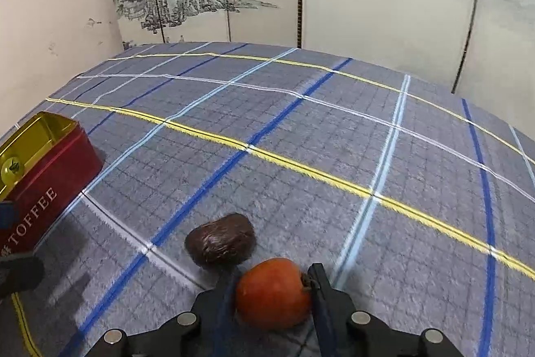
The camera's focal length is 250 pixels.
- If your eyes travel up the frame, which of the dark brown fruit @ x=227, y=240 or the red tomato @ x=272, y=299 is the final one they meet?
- The dark brown fruit.
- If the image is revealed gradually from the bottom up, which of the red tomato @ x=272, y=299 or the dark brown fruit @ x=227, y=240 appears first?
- The red tomato.
